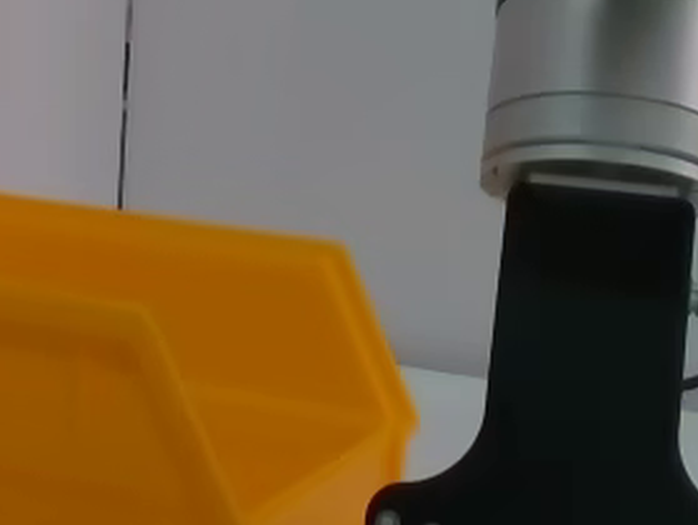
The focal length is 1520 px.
Along the optical axis, the spot at pixel <474, 311> is offset behind the spot at pixel <546, 363> by 606 mm.
The bin at pixel <38, 411> appears at a camera distance of 441 mm.
Of the spot at pixel <581, 351> and the spot at pixel <111, 398>, the shallower in depth is the spot at pixel <581, 351>.
Between the spot at pixel <674, 361> and the spot at pixel <183, 123>, the one lying at greater depth is the spot at pixel <183, 123>.
Between the bin at pixel <38, 411> and the spot at pixel <111, 398>, the distance is 25 mm.
The photo places the spot at pixel <431, 111> at a depth of 854 mm.
